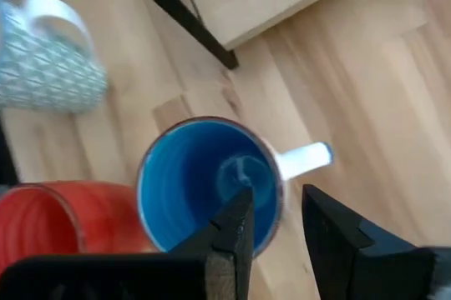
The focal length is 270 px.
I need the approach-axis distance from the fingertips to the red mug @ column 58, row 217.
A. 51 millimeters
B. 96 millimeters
B. 96 millimeters
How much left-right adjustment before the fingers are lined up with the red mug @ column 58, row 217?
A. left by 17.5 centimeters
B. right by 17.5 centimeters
A. left by 17.5 centimeters
